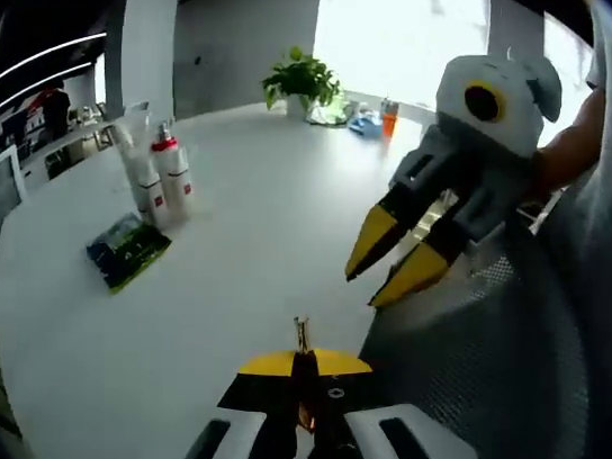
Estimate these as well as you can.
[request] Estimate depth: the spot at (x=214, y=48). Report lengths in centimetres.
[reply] 227.2
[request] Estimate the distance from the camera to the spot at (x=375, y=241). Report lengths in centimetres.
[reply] 13.9
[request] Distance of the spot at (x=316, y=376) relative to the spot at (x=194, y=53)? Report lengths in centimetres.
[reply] 372.6
